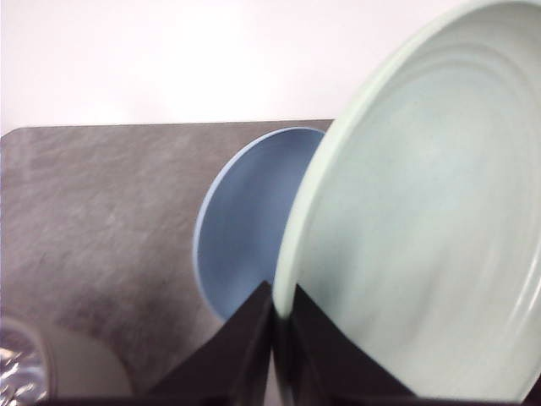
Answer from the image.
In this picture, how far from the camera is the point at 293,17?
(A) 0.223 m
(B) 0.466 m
B
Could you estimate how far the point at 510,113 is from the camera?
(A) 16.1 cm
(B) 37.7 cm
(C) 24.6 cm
A
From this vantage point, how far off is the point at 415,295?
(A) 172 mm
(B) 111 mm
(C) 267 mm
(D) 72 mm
A
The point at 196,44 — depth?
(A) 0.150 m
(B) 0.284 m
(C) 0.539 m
C
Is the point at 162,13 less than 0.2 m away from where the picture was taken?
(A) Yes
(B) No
B
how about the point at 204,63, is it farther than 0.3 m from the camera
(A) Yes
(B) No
A
